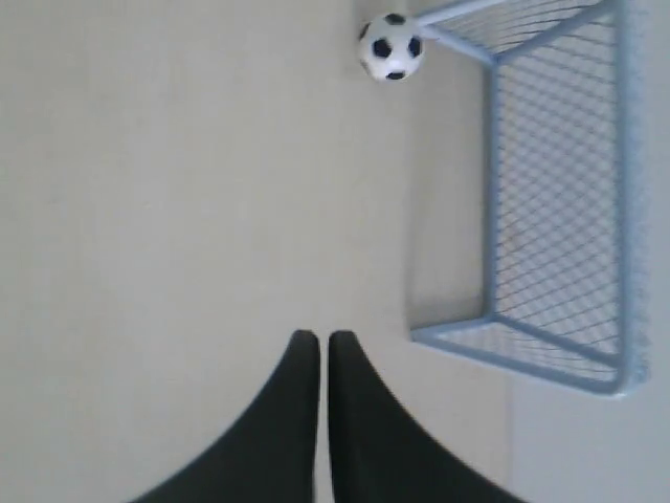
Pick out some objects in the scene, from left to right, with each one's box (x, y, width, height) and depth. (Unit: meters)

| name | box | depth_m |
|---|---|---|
| black and white soccer ball | [359, 13, 65, 68] | 0.292 |
| light blue goal | [411, 0, 237, 395] | 0.341 |

